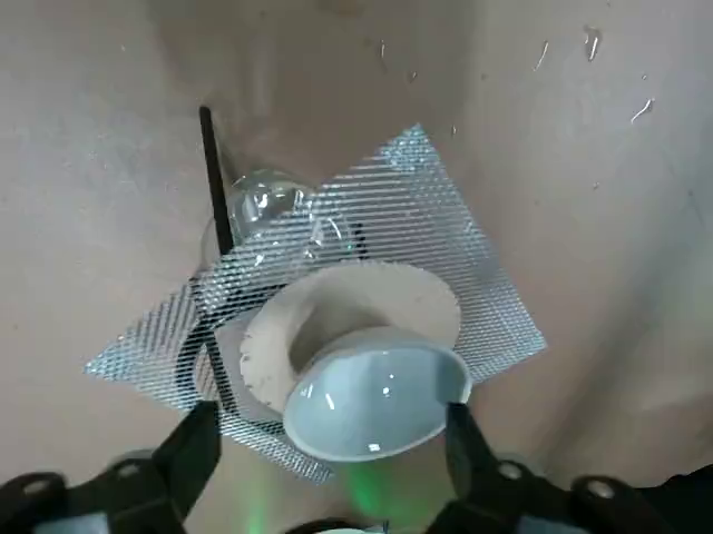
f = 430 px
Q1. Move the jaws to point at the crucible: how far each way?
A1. Needs 1.4 cm to the right and 0.8 cm up to point at the crucible.

